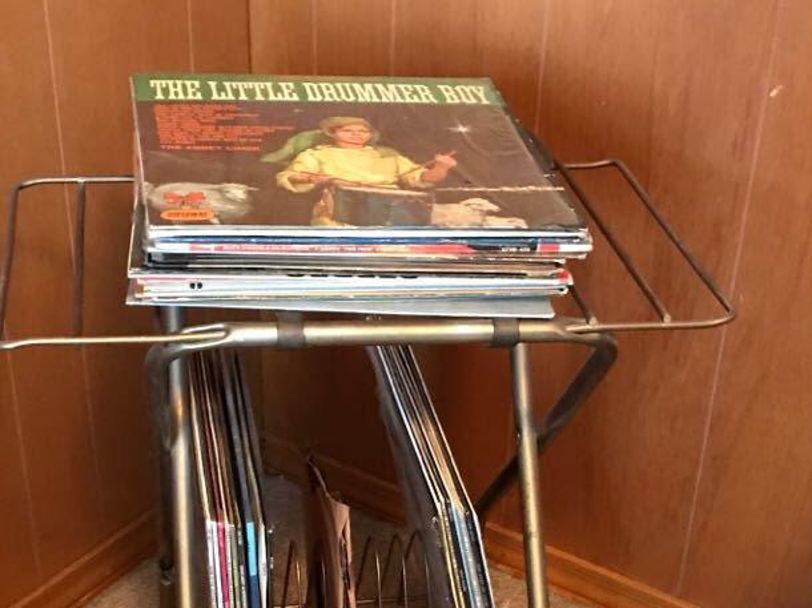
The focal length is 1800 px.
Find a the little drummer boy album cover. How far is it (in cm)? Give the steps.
Pixel: (340, 157)
Edges: (140, 145), (559, 185)
Span in pixels = sqrt((559 - 140)^2 + (185 - 145)^2) = 421 px
True span: about 32.5 cm
Distance from the camera = focal length * true span / span in pixels = 1800 * 32.5 / 421 = 139.0 cm
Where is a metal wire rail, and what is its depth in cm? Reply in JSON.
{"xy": [270, 339], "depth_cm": 133.2}
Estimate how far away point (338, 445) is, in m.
2.121
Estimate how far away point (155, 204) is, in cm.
130.5
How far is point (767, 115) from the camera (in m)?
1.607
